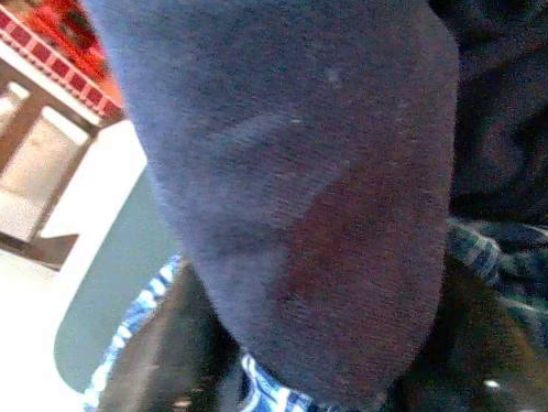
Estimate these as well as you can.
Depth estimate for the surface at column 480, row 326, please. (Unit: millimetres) ~61 mm
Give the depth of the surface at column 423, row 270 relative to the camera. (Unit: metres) ~0.061 m
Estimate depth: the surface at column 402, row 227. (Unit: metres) ~0.059 m
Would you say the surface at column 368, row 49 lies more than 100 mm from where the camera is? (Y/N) N
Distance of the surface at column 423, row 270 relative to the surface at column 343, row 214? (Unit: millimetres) ~15 mm
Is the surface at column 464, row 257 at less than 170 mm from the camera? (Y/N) Y
